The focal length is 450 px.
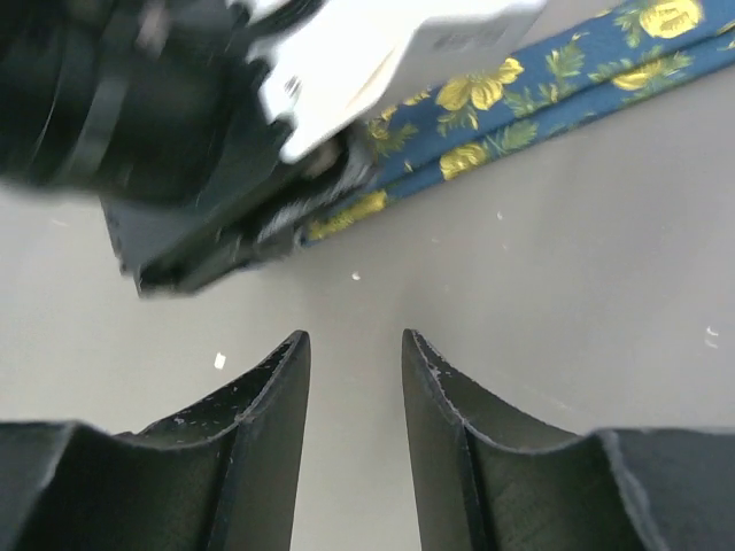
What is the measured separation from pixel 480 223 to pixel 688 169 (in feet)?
0.333

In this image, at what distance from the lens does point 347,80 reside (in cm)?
11.3

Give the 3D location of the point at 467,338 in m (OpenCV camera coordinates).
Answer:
(0.050, 0.029, 0.225)

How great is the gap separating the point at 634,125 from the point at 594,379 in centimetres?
12.7

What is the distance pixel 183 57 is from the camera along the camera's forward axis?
111 mm

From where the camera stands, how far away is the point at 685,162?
0.708ft

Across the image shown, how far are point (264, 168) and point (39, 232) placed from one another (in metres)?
0.242

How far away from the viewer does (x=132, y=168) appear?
11.2cm

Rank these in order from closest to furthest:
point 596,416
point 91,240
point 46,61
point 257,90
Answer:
point 46,61 < point 257,90 < point 596,416 < point 91,240

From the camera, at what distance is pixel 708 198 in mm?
212

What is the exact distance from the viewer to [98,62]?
0.095 meters

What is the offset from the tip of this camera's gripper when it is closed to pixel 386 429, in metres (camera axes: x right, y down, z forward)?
(0.013, 0.056, 0.078)

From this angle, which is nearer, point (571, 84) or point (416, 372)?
point (416, 372)

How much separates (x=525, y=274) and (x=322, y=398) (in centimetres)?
12.1

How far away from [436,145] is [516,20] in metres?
0.107

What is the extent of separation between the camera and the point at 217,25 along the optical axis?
12.6 cm

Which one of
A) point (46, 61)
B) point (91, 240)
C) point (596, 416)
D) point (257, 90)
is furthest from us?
point (91, 240)

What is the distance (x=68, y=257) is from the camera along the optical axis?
0.277 meters

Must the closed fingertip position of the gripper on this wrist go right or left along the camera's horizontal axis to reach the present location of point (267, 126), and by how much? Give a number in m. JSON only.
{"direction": "left", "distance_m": 0.024}

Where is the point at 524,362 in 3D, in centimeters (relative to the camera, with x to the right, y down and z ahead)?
(7.6, 4.0, 21.8)

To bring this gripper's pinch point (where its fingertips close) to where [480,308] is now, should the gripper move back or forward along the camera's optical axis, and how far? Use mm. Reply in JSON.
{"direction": "forward", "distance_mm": 76}

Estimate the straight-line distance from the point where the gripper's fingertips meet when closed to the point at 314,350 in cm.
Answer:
9.5

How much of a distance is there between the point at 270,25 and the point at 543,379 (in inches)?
7.37

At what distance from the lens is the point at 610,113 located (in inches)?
8.75

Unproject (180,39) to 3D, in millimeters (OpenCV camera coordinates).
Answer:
(-47, -60, 112)

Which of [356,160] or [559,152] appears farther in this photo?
[559,152]
